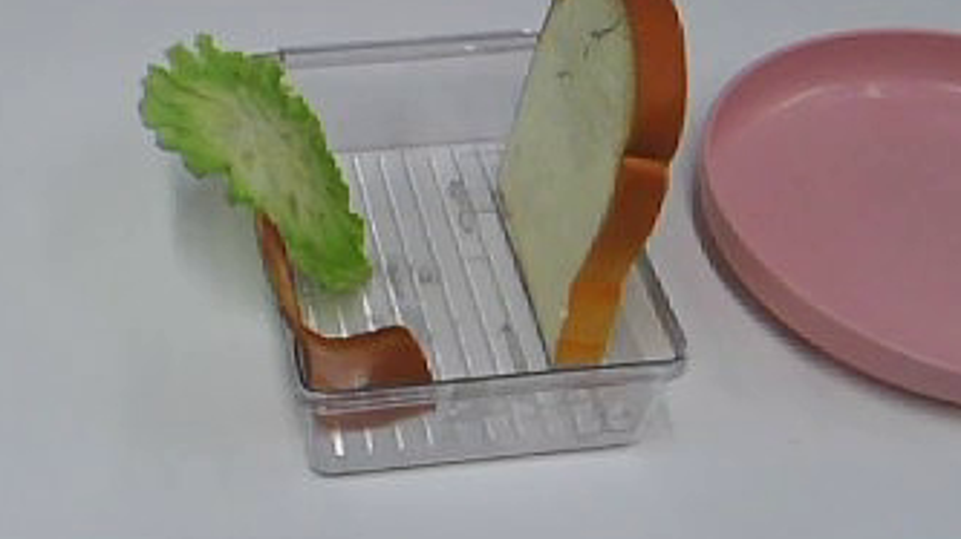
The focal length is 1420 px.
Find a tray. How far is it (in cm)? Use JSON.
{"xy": [414, 110], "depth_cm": 60.8}
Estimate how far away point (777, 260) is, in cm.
57.0
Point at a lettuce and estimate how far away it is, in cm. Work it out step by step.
Pixel: (217, 105)
Edges: (167, 57), (365, 234)
Span in pixels = √((365 - 167)² + (234 - 57)²) = 266 px
True span ≈ 10.6 cm
Distance from the camera = focal length × true span / span in pixels = 1420 × 10.6 / 266 = 56.6 cm
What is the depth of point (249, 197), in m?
0.500
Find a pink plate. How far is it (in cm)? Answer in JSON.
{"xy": [959, 211], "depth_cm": 59.6}
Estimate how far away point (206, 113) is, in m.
0.528
